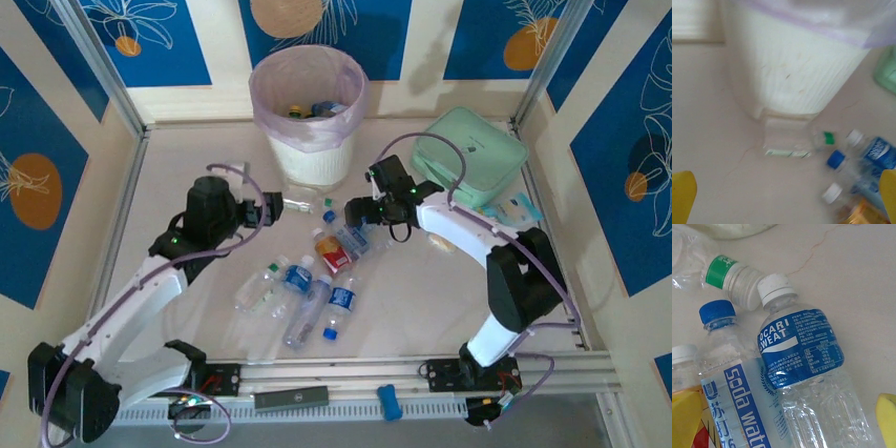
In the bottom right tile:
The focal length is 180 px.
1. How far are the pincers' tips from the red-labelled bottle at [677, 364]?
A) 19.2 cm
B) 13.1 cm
B
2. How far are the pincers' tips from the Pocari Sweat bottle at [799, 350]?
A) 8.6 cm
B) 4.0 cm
B
